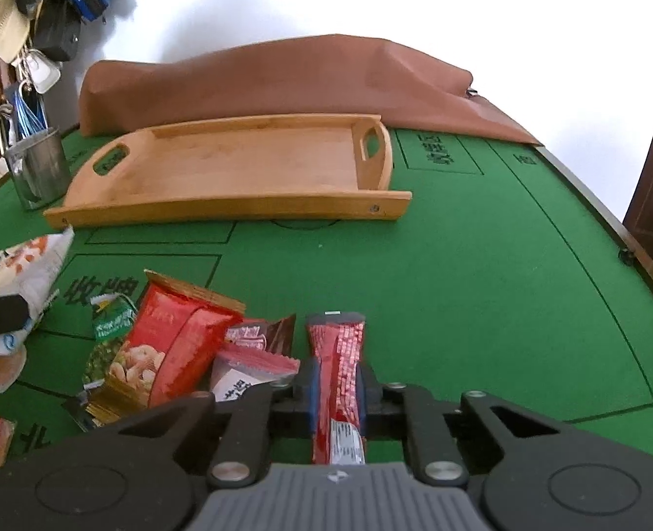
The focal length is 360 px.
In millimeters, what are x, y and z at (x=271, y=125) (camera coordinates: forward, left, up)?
(500, 81, 203)

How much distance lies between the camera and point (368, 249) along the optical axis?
0.289 m

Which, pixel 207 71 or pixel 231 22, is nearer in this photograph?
pixel 207 71

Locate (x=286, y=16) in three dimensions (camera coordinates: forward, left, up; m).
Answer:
(0.848, 0.118, 0.699)

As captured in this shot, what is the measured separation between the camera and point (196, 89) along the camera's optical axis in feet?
1.835

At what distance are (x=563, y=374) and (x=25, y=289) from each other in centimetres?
32.0

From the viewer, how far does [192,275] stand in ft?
0.872

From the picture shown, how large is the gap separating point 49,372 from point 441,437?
25.0 centimetres

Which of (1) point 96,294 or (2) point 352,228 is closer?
(1) point 96,294

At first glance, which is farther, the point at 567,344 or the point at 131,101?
the point at 131,101

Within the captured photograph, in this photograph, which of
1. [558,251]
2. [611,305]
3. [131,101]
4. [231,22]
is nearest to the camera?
[611,305]

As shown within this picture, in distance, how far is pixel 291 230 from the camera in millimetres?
309

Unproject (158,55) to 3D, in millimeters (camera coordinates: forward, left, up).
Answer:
(924, 532, 664)

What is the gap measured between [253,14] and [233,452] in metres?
1.102

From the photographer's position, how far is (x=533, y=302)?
0.239m

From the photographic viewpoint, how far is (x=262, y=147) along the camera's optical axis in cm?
43.8

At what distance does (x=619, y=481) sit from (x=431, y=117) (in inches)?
21.86

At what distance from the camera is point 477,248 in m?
0.290

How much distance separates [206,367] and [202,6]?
1085 mm

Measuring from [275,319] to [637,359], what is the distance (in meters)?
0.266

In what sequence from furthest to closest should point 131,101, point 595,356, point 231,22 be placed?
point 231,22 → point 131,101 → point 595,356

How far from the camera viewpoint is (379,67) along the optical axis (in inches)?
22.47

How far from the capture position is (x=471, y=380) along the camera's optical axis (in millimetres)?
192
